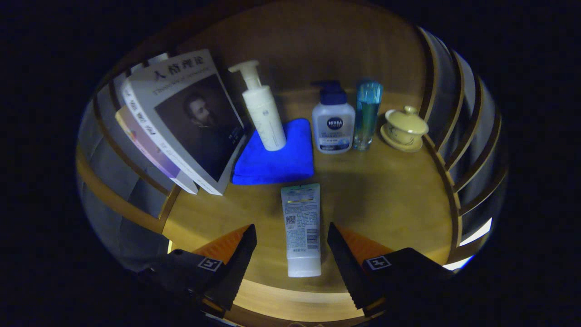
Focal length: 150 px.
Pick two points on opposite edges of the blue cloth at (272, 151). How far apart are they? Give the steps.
Physical size ≈ 12.6 cm
Edge pixels: (240, 155), (312, 148)
Size in the image = √((312 - 240)² + (155 - 148)²) = 72 px
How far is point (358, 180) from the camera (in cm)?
20.7
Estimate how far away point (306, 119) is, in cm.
30.2
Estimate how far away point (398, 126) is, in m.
0.18
